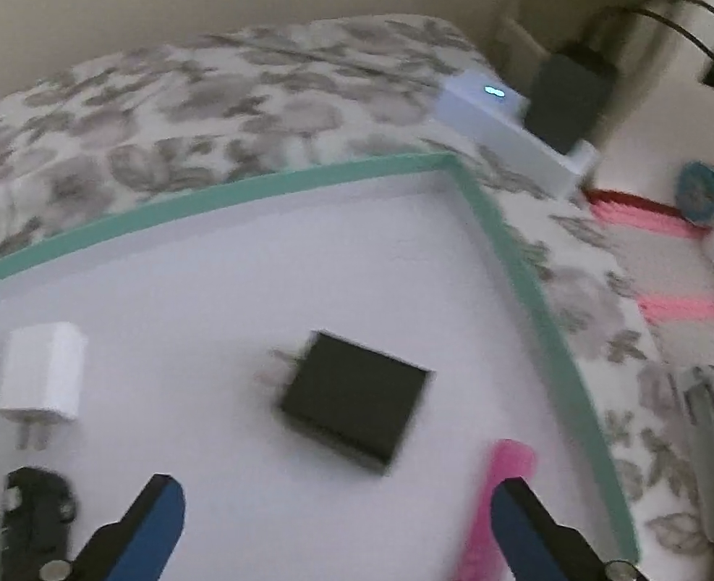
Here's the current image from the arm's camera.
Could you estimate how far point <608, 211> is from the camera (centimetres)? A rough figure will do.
roughly 29 cm
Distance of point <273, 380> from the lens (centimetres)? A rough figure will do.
roughly 19 cm
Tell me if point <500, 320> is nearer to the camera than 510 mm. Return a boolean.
true
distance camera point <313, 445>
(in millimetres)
roughly 181 mm
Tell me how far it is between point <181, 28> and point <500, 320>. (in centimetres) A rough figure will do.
roughly 42 cm
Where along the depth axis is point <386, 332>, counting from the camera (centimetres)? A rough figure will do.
roughly 21 cm
